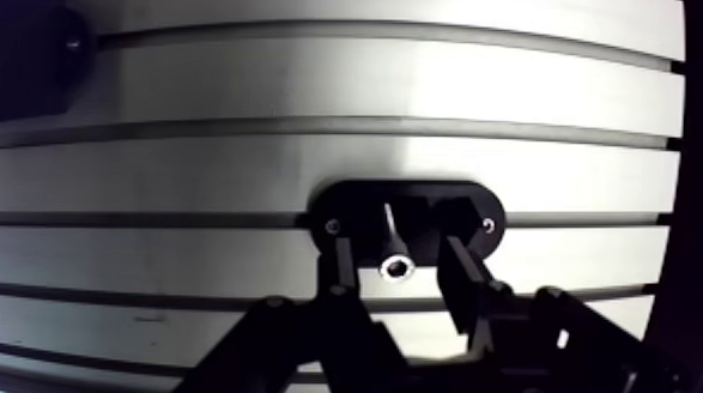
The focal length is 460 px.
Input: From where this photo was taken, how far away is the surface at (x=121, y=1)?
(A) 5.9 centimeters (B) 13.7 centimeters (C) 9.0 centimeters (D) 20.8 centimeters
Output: (D)
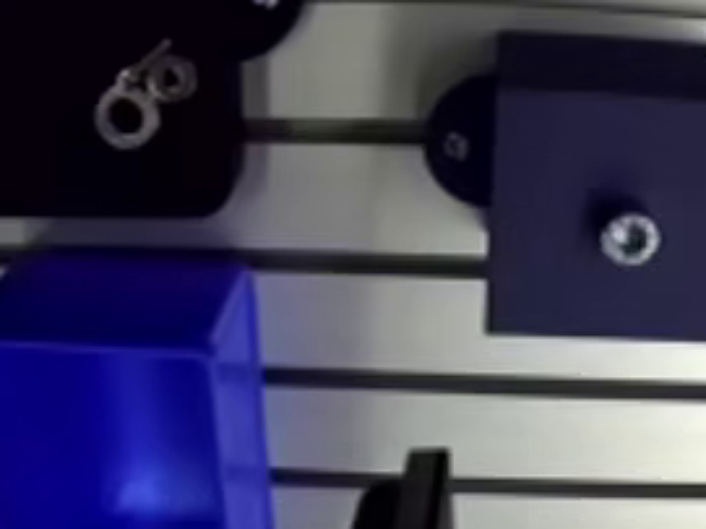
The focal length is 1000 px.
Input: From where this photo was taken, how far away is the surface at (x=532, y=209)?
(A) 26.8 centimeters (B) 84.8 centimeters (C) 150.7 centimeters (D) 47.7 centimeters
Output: (A)
